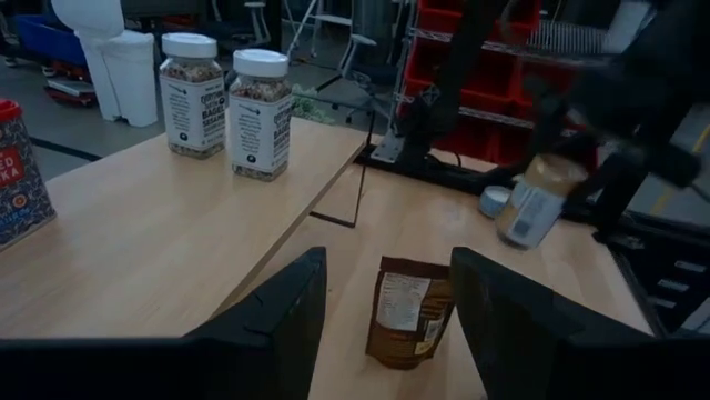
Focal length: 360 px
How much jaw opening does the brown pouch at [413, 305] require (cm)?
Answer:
6.8 centimeters
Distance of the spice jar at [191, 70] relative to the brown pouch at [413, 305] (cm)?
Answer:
27.8 centimeters
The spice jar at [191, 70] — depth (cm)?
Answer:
31.0 centimeters
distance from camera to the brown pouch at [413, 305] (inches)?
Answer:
12.1 inches
